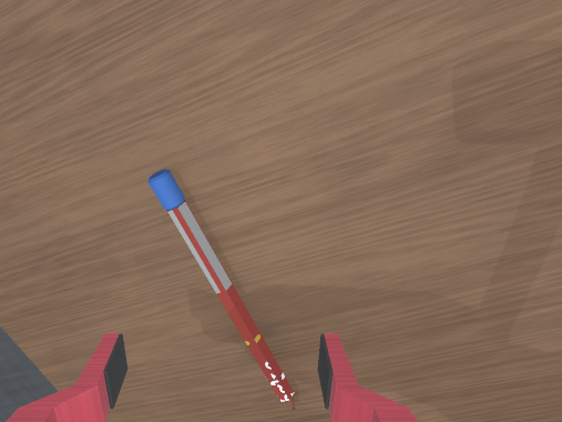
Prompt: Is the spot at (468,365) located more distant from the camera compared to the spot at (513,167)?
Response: yes

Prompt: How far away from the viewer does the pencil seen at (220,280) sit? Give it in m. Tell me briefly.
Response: 0.186m from the camera.

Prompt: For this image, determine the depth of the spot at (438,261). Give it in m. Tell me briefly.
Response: Estimated at 0.185m.

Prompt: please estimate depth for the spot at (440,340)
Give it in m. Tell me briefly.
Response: It's roughly 0.205m from the lens.

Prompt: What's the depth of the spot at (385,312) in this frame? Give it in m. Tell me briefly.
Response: I'd say 0.199m.

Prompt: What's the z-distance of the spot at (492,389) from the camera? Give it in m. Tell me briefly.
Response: I'd say 0.217m.

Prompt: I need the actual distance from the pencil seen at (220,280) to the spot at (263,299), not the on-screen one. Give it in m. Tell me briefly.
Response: 0.026m or so.

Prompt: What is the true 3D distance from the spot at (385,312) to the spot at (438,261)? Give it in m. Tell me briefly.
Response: Close to 0.034m.

